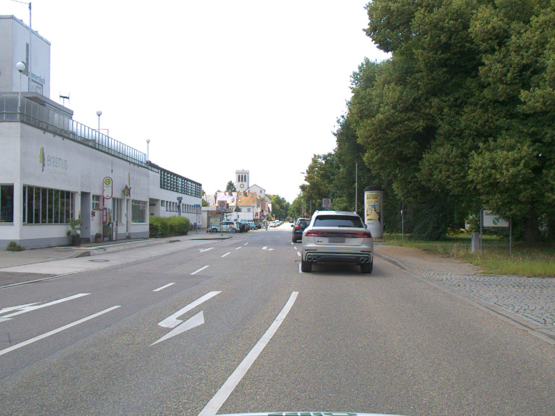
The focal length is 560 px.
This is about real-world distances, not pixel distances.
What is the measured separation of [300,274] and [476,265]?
6.37 metres

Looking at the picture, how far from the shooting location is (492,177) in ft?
63.9

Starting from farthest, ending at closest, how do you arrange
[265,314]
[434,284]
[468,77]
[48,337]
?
[468,77] → [434,284] → [265,314] → [48,337]

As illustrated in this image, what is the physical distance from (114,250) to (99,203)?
21.1 ft

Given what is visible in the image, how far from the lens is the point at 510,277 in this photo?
14.7 metres

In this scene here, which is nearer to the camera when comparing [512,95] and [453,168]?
[512,95]

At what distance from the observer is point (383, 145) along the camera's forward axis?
2364 cm

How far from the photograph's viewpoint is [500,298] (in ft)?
34.7

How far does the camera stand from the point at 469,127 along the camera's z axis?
848 inches

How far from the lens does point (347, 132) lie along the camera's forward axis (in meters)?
43.2

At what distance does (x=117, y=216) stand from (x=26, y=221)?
11.9 meters

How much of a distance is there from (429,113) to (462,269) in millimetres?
8076

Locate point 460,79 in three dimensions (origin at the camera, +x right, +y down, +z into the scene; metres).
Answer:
(7.46, -5.01, 22.73)

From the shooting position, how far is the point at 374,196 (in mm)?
44133

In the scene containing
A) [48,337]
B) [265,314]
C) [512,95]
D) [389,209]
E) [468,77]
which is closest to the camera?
[48,337]

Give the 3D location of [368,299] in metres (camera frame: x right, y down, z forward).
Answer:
(1.68, 1.61, 10.32)

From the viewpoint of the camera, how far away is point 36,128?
23.8 meters

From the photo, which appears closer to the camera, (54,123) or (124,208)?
(54,123)

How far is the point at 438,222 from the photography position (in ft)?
129

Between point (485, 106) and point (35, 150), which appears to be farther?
point (35, 150)

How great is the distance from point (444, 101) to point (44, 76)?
4301cm

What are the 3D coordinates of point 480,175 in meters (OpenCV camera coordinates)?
(7.13, -1.08, 19.62)

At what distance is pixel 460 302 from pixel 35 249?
18050mm
